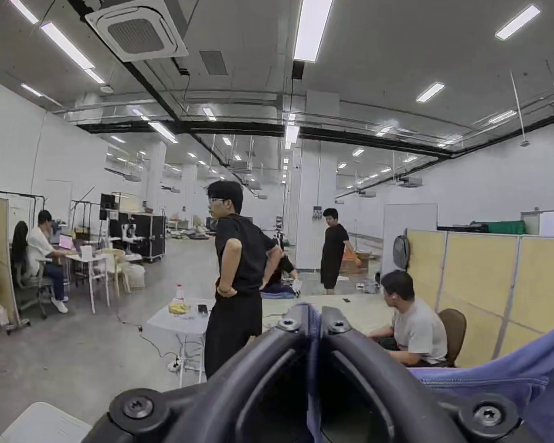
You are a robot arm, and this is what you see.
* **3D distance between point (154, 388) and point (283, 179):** 6.95 meters
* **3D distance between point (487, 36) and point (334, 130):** 4.61 meters
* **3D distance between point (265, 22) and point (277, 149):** 4.20 meters
